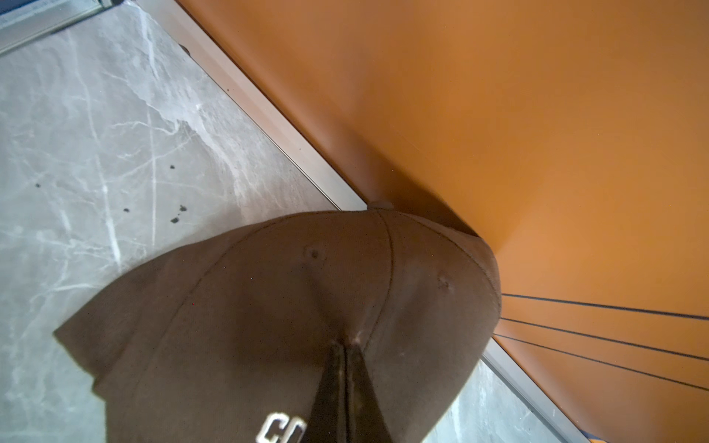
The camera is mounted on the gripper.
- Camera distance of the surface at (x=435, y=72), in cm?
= 10.5
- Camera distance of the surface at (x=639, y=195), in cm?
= 9.3
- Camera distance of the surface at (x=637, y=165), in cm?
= 8.7
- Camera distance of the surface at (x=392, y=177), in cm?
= 17.0
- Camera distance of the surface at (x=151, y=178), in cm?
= 13.1
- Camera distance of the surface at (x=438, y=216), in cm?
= 17.2
